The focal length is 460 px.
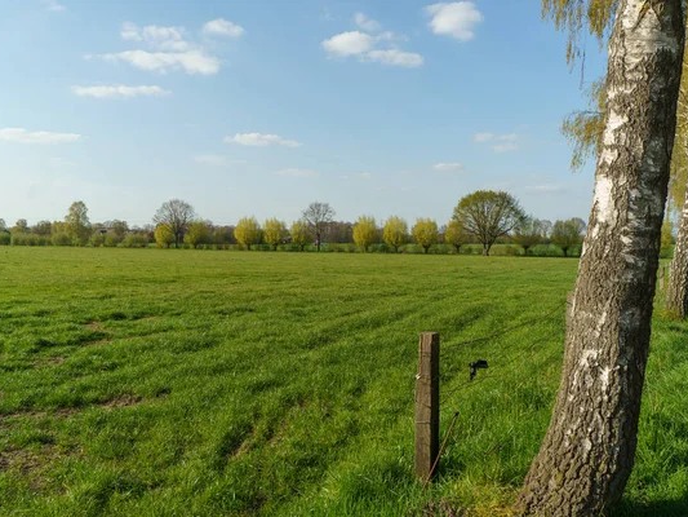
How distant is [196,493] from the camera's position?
514 centimetres

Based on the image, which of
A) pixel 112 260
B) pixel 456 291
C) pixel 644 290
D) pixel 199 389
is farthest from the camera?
pixel 112 260

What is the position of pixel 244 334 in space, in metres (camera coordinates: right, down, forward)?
(-2.84, 2.16, 13.20)

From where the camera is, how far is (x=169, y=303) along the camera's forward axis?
1840cm

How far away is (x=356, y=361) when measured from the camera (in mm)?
10641

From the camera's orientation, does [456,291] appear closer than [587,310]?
No

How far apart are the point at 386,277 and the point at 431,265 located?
18.5 metres

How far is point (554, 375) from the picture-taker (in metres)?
8.17

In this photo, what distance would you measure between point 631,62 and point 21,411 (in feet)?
29.8

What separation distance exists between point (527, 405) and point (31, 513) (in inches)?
239

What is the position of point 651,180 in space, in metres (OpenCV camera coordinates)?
(2.03, -0.52, 3.11)

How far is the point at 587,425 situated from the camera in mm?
3261

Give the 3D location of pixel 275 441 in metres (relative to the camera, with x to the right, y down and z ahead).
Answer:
(-0.97, 2.58, 6.53)

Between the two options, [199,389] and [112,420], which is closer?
[112,420]

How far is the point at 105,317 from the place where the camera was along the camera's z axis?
15.1 metres

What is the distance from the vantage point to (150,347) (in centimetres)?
1148

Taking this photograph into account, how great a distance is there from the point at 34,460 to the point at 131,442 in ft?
3.71

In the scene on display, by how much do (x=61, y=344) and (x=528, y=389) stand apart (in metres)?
10.9

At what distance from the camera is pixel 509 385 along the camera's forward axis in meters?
7.68

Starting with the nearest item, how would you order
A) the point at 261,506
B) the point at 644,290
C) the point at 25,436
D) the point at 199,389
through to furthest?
1. the point at 644,290
2. the point at 261,506
3. the point at 25,436
4. the point at 199,389

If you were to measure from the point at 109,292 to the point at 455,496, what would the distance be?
20587 mm

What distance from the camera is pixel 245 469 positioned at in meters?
5.67

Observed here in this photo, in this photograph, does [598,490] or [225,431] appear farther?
[225,431]
